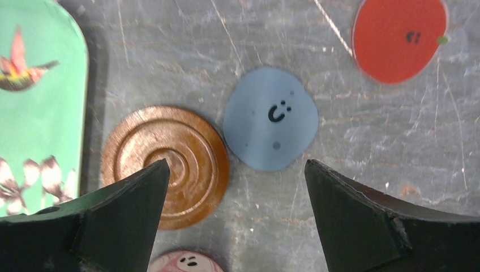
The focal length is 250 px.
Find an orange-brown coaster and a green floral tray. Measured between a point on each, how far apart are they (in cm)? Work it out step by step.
Orange-brown coaster: at (164, 132), depth ≈ 20.6 cm
Green floral tray: at (44, 60), depth ≈ 20.0 cm
Gap across the image ≈ 11.4 cm
Depth gap = 20.6 - 20.0 = 0.6 cm
Distance = √(gap across the image² + depth gap²) = √(11.4² + 0.6²) = 11.4 cm
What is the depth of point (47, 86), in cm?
20.3
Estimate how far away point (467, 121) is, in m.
0.222
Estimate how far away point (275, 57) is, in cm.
20.9
